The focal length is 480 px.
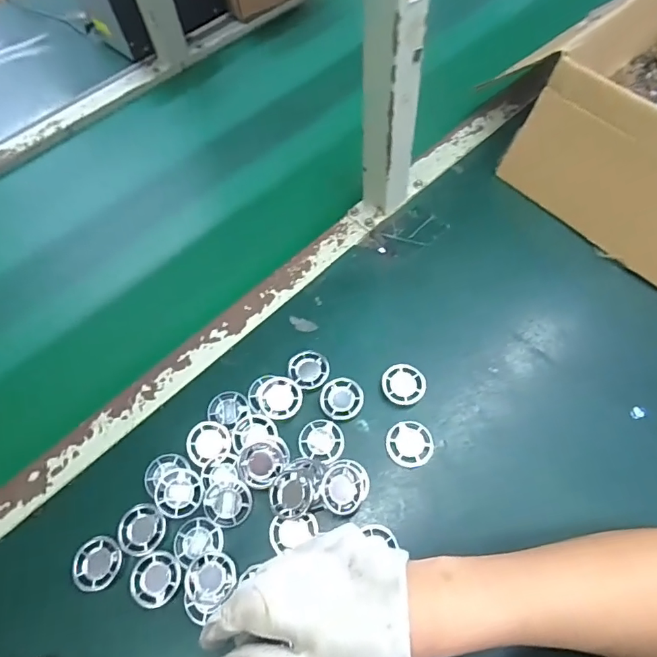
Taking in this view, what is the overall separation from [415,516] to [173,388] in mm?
256

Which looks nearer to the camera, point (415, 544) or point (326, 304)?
point (415, 544)

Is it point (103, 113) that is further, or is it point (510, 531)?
point (103, 113)

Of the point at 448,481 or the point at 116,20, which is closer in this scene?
the point at 448,481

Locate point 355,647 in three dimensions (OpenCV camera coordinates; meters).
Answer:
(0.015, 0.181, 0.272)

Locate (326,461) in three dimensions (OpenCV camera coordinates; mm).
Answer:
(-1, 116, 419)

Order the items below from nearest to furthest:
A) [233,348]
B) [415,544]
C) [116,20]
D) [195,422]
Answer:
[415,544] → [195,422] → [233,348] → [116,20]

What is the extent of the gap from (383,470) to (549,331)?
0.218m

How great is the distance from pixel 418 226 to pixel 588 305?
0.195 m

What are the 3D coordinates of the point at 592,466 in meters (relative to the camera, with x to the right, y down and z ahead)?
(0.231, 0.121, 0.420)

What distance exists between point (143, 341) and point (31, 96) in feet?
2.536

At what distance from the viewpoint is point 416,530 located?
1.310 ft

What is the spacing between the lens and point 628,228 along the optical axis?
49.5 cm

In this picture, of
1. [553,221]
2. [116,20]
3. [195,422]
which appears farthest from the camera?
[116,20]

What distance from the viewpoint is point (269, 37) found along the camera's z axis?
2.503ft

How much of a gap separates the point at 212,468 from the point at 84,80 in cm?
96.2

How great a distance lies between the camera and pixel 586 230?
528 millimetres

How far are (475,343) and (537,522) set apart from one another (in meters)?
0.172

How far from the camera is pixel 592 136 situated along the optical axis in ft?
1.598

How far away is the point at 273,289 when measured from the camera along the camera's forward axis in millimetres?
520

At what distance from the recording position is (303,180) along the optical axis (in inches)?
23.54

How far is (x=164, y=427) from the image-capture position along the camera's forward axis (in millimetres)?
445

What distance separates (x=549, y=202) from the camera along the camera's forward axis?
54.5 centimetres
